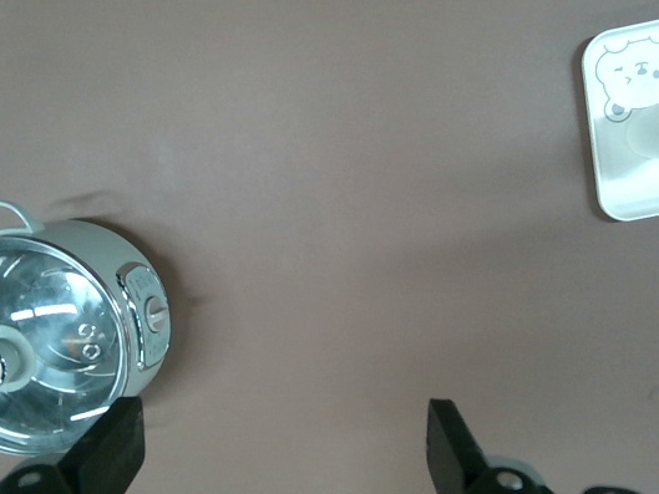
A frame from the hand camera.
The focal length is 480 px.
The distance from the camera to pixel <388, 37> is 57.0 centimetres.
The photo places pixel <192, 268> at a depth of 61.7 centimetres.
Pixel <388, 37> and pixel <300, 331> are 37.7 centimetres apart.
